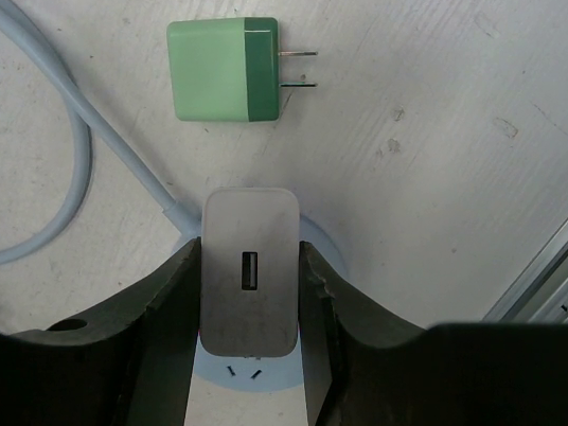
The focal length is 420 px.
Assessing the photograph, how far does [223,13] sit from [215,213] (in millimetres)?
102

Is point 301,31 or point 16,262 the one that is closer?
point 301,31

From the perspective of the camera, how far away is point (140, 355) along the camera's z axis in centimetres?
7.1

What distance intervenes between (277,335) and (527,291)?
172 millimetres

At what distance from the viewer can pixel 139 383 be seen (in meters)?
0.070

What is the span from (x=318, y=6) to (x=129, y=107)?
0.325 ft

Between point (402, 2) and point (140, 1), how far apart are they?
0.114 m

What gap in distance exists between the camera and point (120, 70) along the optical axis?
190 mm

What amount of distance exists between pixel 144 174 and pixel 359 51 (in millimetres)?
119

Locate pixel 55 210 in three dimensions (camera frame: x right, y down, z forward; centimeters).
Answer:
(-12.3, -0.1, 21.9)

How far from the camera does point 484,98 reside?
19.4cm

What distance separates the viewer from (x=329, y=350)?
0.072 metres

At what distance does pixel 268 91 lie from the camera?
0.168m

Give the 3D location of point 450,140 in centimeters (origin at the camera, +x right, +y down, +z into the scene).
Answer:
(8.1, -3.5, 20.2)

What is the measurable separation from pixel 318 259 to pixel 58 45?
0.518 ft

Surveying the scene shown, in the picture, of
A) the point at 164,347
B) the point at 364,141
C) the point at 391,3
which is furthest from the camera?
the point at 364,141

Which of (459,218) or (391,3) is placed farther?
(459,218)

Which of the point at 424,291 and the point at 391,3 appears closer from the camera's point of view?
the point at 391,3

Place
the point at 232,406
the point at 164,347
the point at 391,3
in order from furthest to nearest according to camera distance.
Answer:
the point at 232,406 > the point at 391,3 > the point at 164,347

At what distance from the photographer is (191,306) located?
11.9cm

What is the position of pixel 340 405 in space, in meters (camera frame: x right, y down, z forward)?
(0.008, 0.028, 0.061)

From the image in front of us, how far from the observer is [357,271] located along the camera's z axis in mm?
232

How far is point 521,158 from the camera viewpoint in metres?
0.206
